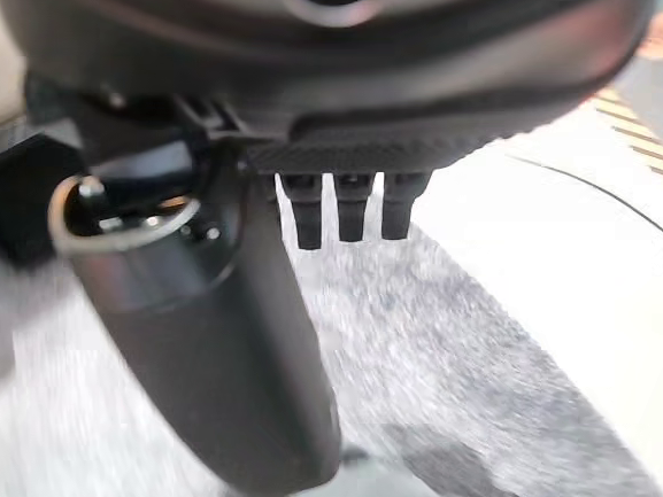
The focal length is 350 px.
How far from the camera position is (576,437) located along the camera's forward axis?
0.382 metres

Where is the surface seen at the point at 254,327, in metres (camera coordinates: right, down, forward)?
(-0.014, 0.015, 0.062)

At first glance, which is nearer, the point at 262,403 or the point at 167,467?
the point at 262,403

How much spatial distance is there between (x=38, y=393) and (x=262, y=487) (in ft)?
1.574

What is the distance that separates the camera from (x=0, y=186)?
379 millimetres

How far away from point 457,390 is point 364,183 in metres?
0.371

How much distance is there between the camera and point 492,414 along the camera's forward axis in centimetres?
39.2

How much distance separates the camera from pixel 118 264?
50 mm

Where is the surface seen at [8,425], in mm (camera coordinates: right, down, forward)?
(-385, 210, 382)

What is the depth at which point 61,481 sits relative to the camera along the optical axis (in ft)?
1.185

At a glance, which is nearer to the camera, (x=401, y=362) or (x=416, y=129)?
(x=416, y=129)

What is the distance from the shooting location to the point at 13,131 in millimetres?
368

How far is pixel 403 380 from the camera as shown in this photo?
16.24 inches

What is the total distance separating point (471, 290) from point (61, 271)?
1.906 ft

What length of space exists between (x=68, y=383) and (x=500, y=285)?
576 mm

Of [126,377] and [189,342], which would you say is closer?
[189,342]

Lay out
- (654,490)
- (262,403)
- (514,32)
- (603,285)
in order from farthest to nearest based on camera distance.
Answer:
1. (603,285)
2. (654,490)
3. (262,403)
4. (514,32)

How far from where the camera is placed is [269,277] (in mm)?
64

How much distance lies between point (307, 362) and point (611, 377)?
50.4cm

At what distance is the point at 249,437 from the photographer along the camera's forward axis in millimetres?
75

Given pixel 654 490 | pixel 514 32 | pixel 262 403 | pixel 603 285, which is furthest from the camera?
pixel 603 285

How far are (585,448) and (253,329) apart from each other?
47.7 cm

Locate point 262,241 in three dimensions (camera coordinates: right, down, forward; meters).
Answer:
(-0.013, -0.001, 0.062)
